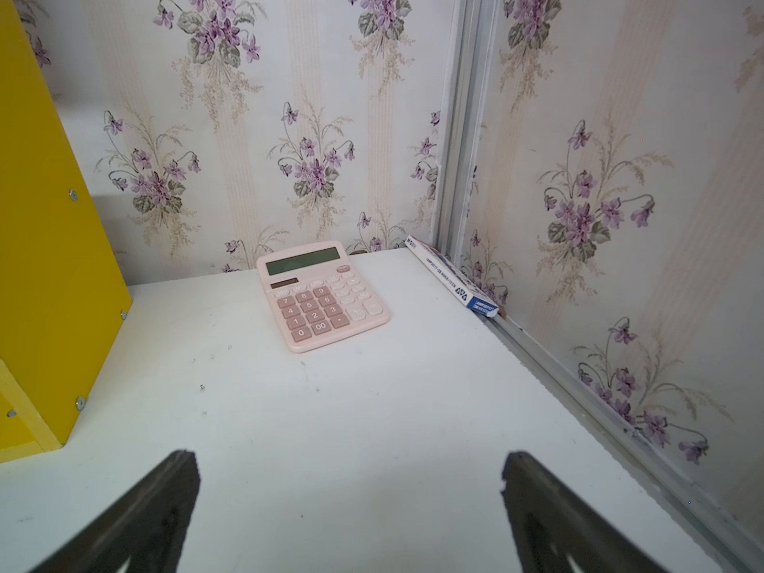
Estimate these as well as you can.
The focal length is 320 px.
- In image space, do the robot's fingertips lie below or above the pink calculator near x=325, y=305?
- below
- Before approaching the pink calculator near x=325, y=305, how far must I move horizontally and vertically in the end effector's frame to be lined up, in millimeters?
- 22 millimeters to the left; 93 millimeters down
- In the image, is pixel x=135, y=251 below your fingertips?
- no
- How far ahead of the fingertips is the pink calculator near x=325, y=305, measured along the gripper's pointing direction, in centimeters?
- 25.1 centimeters
